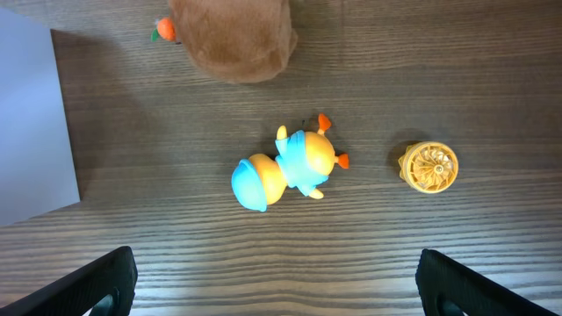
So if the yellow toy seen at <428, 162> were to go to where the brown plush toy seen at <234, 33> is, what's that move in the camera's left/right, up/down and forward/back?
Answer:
left 17.7 centimetres, up 9.7 centimetres and back 6.3 centimetres
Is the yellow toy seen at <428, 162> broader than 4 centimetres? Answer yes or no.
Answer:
yes
